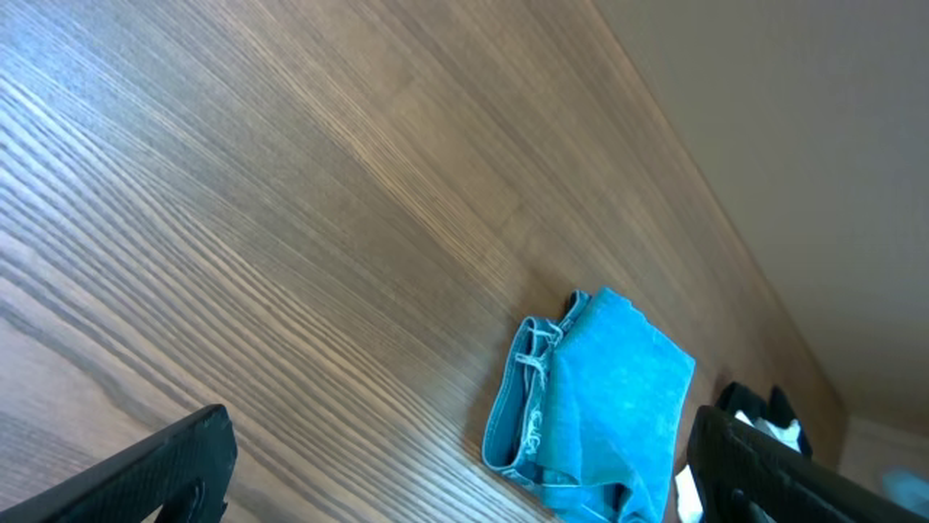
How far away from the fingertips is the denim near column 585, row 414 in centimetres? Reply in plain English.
Around 39.3 cm to the denim near column 585, row 414.
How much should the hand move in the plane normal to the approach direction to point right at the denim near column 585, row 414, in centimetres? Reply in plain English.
Shift 11.6 cm right and 25.9 cm down.
